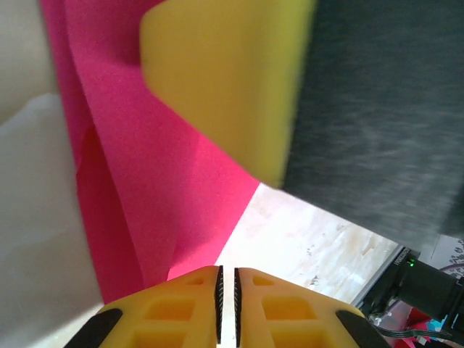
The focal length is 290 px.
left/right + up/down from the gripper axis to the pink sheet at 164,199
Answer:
left by 2.1 centimeters and up by 2.5 centimeters
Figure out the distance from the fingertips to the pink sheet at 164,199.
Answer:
approx 3.4 centimeters
